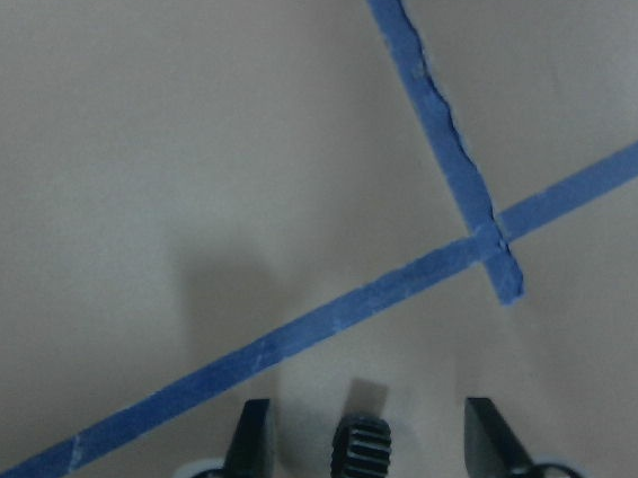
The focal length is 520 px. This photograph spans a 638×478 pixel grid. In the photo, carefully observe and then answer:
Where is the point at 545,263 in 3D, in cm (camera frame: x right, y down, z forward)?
(6.9, 0.7, 15.9)

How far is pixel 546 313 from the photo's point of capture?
163mm

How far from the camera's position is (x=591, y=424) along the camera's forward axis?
172 mm

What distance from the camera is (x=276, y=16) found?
13.9 cm

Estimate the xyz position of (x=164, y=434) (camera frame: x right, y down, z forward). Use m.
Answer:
(-0.047, 0.059, 0.160)

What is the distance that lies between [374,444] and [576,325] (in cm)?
7.4

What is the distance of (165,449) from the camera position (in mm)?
161

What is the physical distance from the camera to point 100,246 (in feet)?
0.482

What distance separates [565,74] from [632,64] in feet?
0.068

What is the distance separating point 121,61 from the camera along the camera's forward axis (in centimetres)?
13.8

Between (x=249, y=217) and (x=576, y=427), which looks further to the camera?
(x=576, y=427)

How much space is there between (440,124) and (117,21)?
91mm

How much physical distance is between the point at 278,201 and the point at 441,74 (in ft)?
0.189

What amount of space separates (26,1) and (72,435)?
4.79 inches

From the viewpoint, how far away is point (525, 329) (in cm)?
16.3

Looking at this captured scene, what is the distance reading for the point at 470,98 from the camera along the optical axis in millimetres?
148

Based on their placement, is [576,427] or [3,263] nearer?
[3,263]

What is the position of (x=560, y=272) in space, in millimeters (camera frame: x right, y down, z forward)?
(75, 10, 160)

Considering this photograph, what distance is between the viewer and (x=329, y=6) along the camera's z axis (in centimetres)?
14.0

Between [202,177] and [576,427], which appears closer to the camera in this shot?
[202,177]
